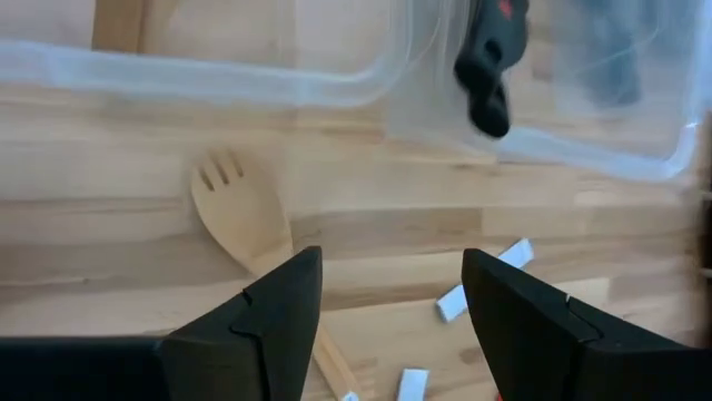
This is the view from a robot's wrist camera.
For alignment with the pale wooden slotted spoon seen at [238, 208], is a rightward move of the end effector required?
no
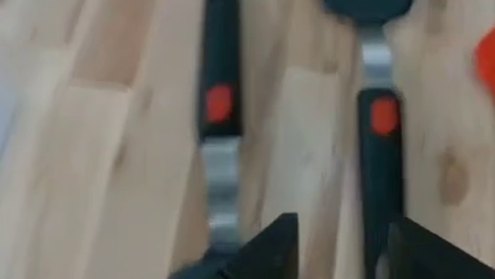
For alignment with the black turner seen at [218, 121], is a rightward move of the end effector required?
no
